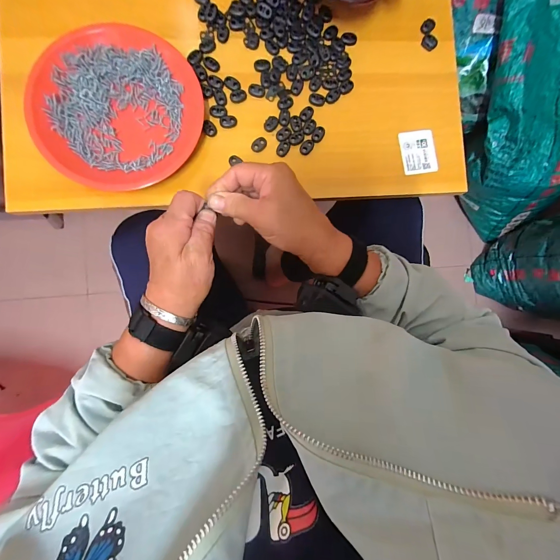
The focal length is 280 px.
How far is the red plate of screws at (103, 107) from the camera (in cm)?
34.3
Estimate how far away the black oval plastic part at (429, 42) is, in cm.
39.7
